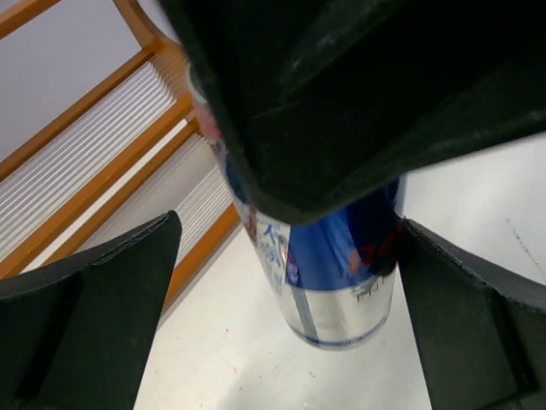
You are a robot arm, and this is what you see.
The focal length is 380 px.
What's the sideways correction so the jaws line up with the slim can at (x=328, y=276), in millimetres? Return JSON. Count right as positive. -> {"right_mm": 14}
